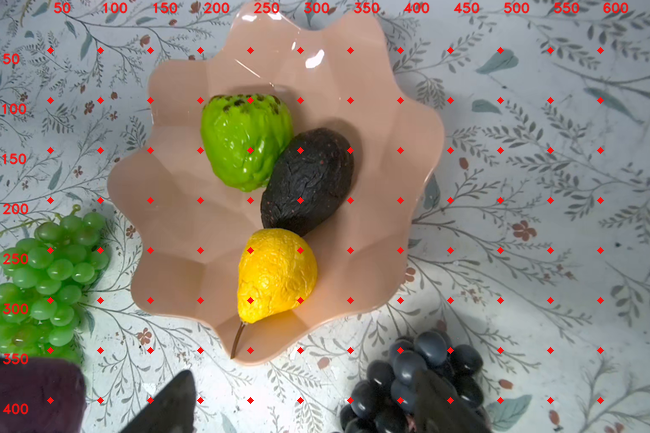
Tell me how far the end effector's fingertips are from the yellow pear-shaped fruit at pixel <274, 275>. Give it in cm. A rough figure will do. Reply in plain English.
9 cm.
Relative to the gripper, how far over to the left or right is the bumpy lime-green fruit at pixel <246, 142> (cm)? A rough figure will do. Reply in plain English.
Close to 5 cm left.
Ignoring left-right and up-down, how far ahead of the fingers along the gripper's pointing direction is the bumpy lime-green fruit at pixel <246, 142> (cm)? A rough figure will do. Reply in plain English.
Approximately 15 cm.
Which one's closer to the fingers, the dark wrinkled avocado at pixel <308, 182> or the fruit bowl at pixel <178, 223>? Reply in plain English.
closer: the dark wrinkled avocado
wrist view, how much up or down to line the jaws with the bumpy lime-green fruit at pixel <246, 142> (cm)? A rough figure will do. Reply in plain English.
Approximately 5 cm up.
